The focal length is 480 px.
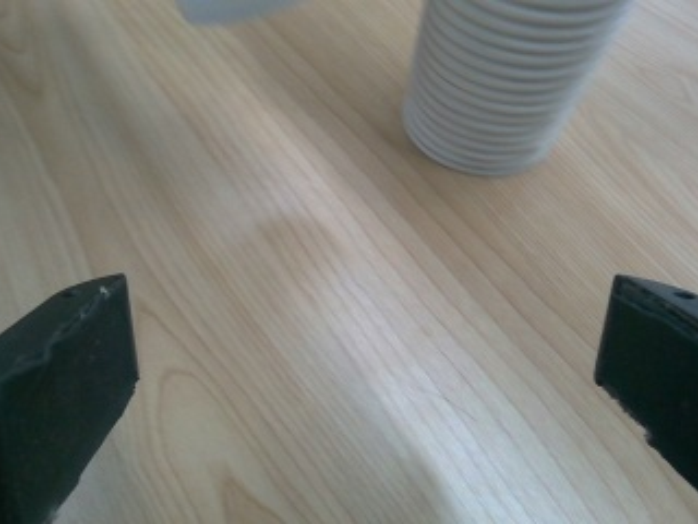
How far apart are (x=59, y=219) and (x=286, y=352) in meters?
0.114

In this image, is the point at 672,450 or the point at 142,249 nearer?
the point at 672,450

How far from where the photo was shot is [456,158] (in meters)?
0.212

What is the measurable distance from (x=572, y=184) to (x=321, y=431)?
156 mm

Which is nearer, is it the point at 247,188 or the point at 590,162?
the point at 247,188

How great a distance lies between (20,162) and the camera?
20.7 cm

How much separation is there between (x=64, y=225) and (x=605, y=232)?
22.8 centimetres

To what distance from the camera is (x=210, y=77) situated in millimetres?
244

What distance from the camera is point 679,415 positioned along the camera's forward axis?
0.246 ft

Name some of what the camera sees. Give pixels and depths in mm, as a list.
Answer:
- light wooden table (297, 328): 175 mm

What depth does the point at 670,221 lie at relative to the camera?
8.34 inches

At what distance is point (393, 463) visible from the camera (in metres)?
0.153

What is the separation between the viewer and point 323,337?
17.4cm

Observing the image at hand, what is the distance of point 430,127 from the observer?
210 mm

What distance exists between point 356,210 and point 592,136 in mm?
125

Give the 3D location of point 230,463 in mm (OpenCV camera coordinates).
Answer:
(-38, 65, 149)

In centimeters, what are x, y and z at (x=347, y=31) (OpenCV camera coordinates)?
(-0.1, -13.2, 27.0)

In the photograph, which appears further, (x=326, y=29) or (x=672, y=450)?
(x=326, y=29)
